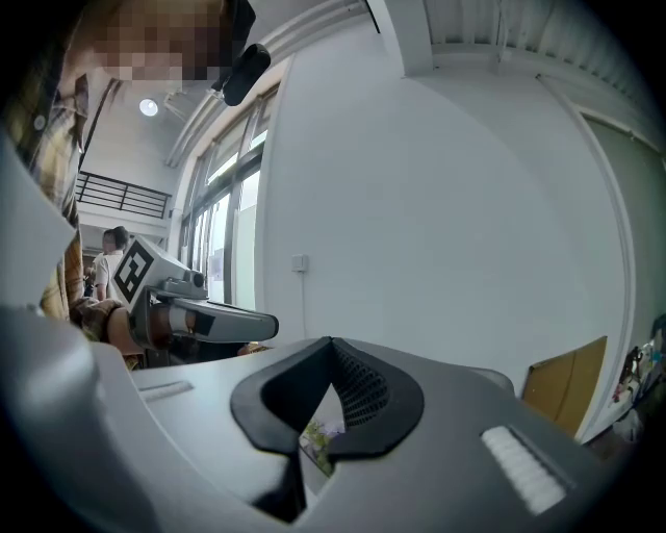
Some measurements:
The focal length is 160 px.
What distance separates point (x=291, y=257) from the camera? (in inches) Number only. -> 31.9
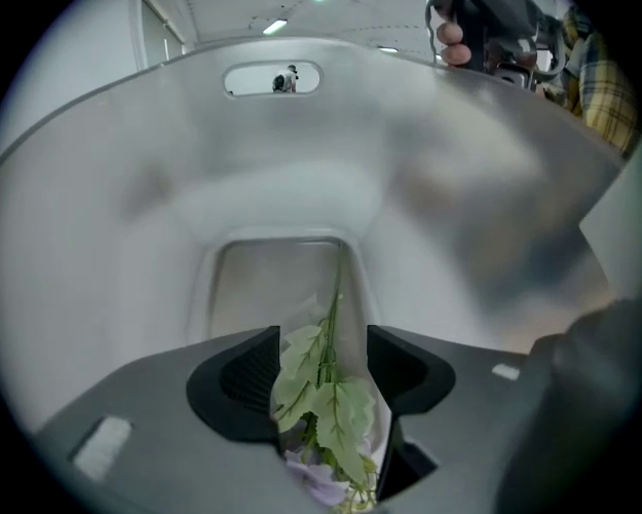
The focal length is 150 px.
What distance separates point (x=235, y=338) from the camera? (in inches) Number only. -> 2.6
